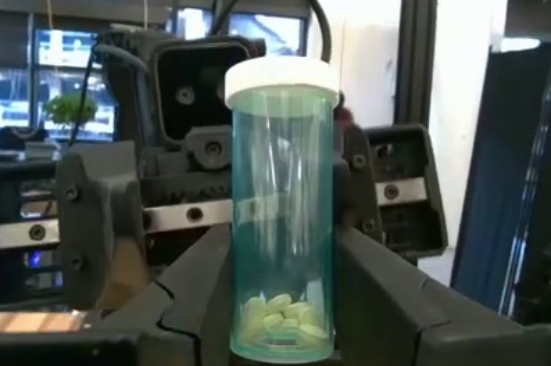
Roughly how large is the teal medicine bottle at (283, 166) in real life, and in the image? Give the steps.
Physical size ≈ 6.5 cm
Opposite edges: (281, 55), (288, 363)
Size in pixels = √((288 - 281)² + (363 - 55)²) = 308 px
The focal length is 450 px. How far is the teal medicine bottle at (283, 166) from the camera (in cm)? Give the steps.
Distance from the camera = focal length · physical size / size in pixels = 450 · 6.5 / 308 = 9.5 cm
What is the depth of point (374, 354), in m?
0.07
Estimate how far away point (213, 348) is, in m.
0.07
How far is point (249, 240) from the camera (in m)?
0.10
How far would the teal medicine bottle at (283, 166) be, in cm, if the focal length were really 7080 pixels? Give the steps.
Distance from the camera = focal length · physical size / size in pixels = 7080 · 6.5 / 308 = 149.4 cm
